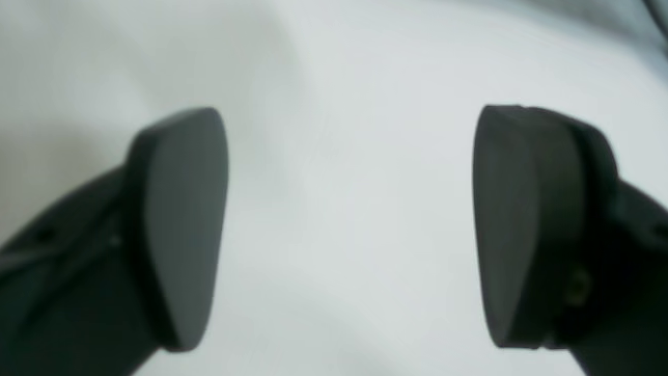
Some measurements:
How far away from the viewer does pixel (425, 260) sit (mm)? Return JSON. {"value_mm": 218}
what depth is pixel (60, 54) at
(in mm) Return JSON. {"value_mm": 251}
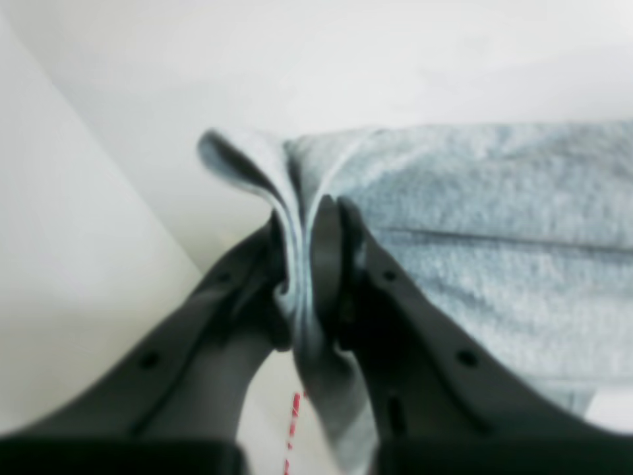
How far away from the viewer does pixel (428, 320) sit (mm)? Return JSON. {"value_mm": 71}
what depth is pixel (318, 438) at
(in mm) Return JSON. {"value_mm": 478}
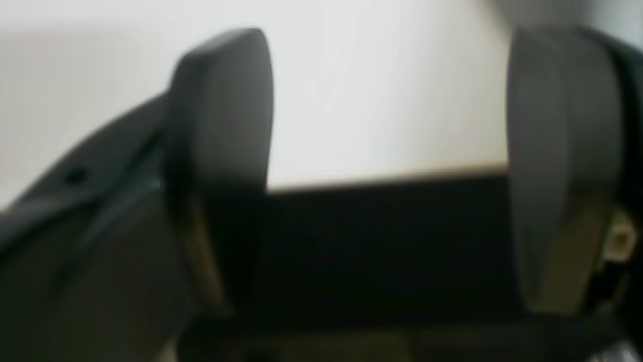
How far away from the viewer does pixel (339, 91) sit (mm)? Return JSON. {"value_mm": 185}
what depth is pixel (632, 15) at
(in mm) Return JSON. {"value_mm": 165}
